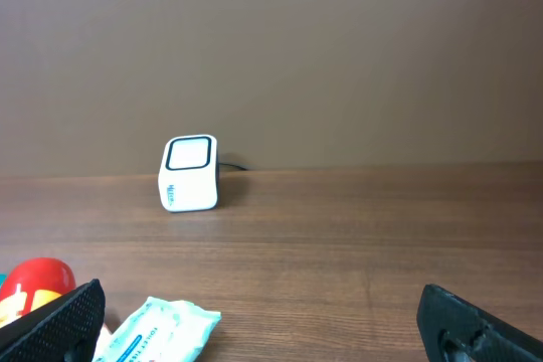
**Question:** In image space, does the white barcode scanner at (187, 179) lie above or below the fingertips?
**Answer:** above

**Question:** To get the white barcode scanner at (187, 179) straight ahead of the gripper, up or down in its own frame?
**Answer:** down

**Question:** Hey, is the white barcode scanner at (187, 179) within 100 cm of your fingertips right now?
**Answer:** yes

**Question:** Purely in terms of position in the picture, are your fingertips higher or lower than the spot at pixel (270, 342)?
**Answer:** higher

